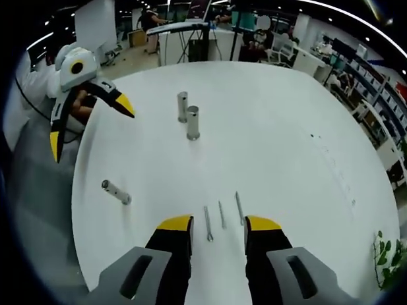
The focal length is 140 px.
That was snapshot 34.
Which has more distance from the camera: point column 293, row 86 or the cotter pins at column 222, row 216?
point column 293, row 86

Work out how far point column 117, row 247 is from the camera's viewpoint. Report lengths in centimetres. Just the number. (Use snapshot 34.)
14.5

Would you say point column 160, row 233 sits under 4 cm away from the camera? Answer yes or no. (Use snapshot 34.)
No.

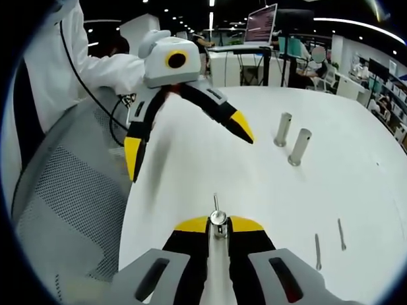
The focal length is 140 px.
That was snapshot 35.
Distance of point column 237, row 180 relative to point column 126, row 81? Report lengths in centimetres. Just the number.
27.8

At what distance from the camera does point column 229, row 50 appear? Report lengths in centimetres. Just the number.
45.4

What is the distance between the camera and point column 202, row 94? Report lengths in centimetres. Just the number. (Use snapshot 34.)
35.4

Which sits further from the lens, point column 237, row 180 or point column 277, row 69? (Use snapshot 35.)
point column 277, row 69

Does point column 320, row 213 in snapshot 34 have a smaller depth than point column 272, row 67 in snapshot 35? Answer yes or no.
Yes.

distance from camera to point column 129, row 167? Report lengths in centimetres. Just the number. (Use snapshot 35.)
13.3

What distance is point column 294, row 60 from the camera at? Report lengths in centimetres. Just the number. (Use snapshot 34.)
220.4

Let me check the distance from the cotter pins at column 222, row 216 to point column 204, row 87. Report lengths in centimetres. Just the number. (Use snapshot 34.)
33.6

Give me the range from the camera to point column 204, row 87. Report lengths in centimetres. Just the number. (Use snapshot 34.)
37.6

